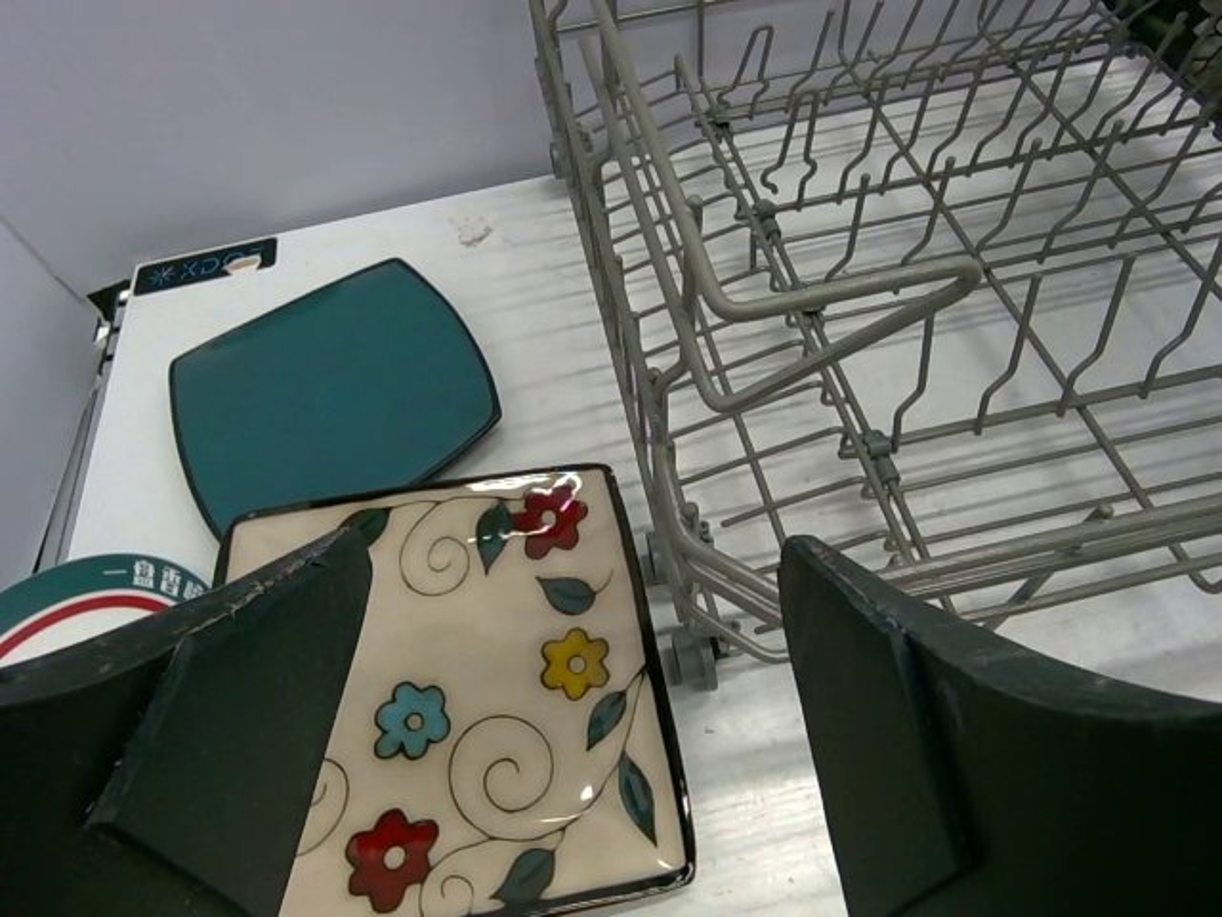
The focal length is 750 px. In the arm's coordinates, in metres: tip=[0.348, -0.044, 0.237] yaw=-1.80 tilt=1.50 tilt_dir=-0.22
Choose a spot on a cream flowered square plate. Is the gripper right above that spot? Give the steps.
Cream flowered square plate: at (503, 774)
Going straight down, the gripper lands at: (631, 788)
Error right in the picture ~ -0.057 m
Error up in the picture ~ 0.006 m
Picture right, in the arm's axes = (cos(yaw), sin(yaw)) = (cos(-1.80), sin(-1.80)) = (-0.227, -0.974)
Picture up, in the arm's axes = (-sin(yaw), cos(yaw)) = (0.974, -0.227)
Move = error right * picture right + error up * picture up = -0.057 * (-0.227, -0.974) + 0.006 * (0.974, -0.227) = (0.019, 0.054) m
Target = tip + move = (0.348, -0.044) + (0.019, 0.054) = (0.367, 0.010) m
Length of the move = sqrt(0.019**2 + 0.054**2) = 0.057 m
Lined up (within 0.02 m)? 0.057 >= 0.02, so no
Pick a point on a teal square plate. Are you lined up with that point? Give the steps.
Teal square plate: at (354, 390)
Going straight down, the gripper lands at: (631, 788)
Error right in the picture ~ -0.166 m
Error up in the picture ~ 0.228 m
Picture right, in the arm's axes = (cos(yaw), sin(yaw)) = (cos(-1.80), sin(-1.80)) = (-0.227, -0.974)
Picture up, in the arm's axes = (-sin(yaw), cos(yaw)) = (0.974, -0.227)
Move = error right * picture right + error up * picture up = -0.166 * (-0.227, -0.974) + 0.228 * (0.974, -0.227) = (0.260, 0.110) m
Target = tip + move = (0.348, -0.044) + (0.260, 0.110) = (0.608, 0.066) m
Length of the move = sqrt(0.260**2 + 0.110**2) = 0.282 m
Lined up (within 0.02 m)? 0.282 >= 0.02, so no
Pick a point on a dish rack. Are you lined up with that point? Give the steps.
Dish rack: at (795, 201)
Going straight down, the gripper lands at: (631, 788)
Error right in the picture ~ 0.116 m
Error up in the picture ~ 0.362 m
Picture right, in the arm's axes = (cos(yaw), sin(yaw)) = (cos(-1.80), sin(-1.80)) = (-0.227, -0.974)
Picture up, in the arm's axes = (-sin(yaw), cos(yaw)) = (0.974, -0.227)
Move = error right * picture right + error up * picture up = 0.116 * (-0.227, -0.974) + 0.362 * (0.974, -0.227) = (0.326, -0.195) m
Target = tip + move = (0.348, -0.044) + (0.326, -0.195) = (0.674, -0.239) m
Length of the move = sqrt(0.326**2 + (-0.195)**2) = 0.380 m
Lined up (within 0.02 m)? 0.380 >= 0.02, so no
